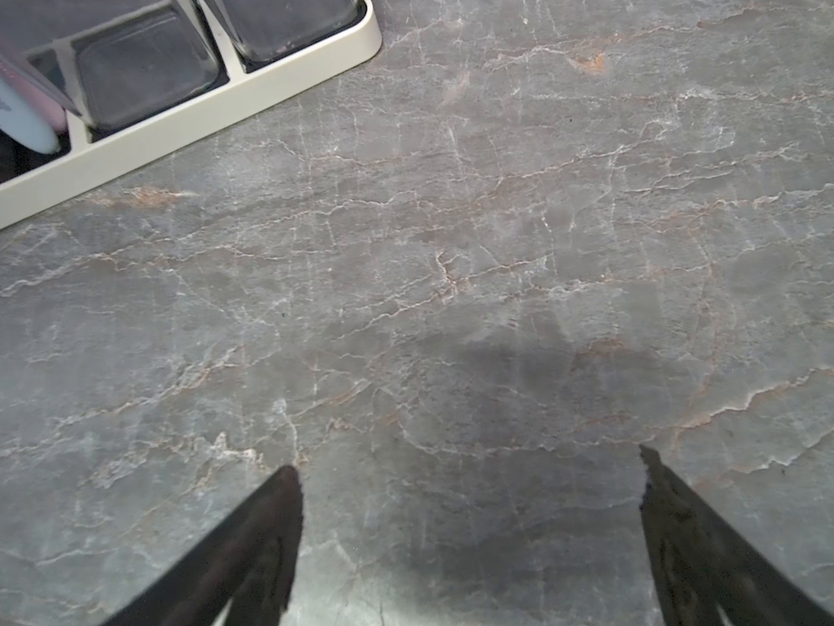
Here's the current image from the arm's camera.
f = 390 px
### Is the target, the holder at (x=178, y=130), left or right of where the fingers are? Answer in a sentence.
With respect to the fingers, the holder at (x=178, y=130) is located on the left.

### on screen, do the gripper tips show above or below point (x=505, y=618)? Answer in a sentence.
The gripper tips appear above point (x=505, y=618) in the picture.

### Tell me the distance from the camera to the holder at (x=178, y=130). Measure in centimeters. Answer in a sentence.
From where the picture was taken, the holder at (x=178, y=130) is about 19.9 centimetres away.

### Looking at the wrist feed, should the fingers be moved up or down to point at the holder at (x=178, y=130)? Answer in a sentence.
As shown by the wrist cam, the gripper reaches the holder at (x=178, y=130) in aim by moving up.

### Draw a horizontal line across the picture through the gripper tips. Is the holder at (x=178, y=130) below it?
No.

